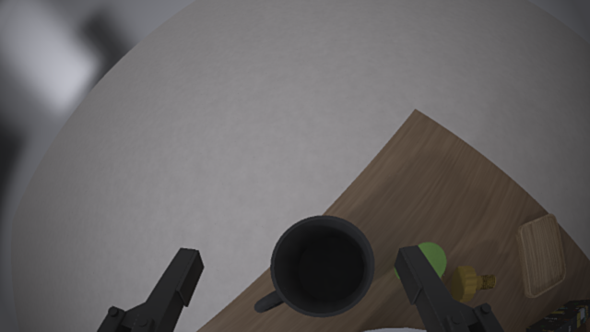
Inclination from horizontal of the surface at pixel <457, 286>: 90 deg
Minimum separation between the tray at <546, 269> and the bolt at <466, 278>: 59 millimetres
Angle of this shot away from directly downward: 30 deg
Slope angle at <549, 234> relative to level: 2 deg
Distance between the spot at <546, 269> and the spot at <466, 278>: 155 millimetres
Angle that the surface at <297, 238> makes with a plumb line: 0 deg
